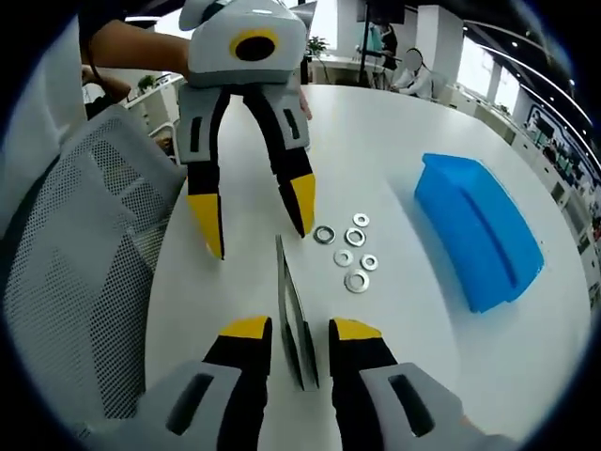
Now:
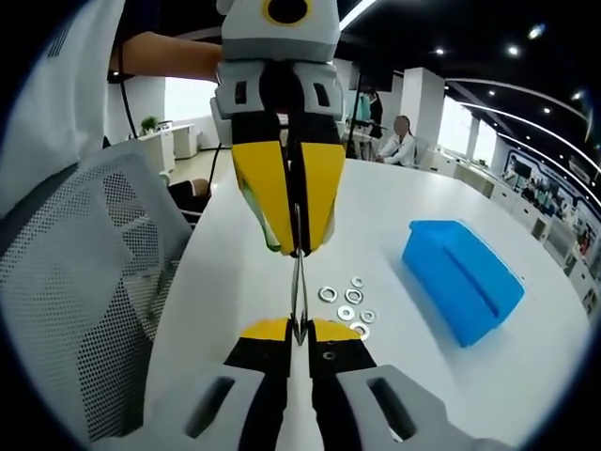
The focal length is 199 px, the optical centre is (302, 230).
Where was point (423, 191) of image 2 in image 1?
[440, 125]
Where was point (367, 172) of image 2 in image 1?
[378, 101]
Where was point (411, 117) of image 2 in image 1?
[425, 52]
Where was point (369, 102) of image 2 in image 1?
[381, 34]
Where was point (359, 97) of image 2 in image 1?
[368, 28]
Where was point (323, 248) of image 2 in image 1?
[323, 181]
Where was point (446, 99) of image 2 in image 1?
[465, 39]
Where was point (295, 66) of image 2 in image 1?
moved
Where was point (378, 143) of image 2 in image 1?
[393, 74]
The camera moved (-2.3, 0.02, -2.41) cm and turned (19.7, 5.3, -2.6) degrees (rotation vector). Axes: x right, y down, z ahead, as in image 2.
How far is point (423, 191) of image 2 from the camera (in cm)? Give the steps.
In image 1: (440, 125)
Lens distortion: too large to triangulate
Depth ≈ 52.1 cm
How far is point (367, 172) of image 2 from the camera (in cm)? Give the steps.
In image 1: (378, 101)
Lens distortion: too large to triangulate
Depth ≈ 60.0 cm
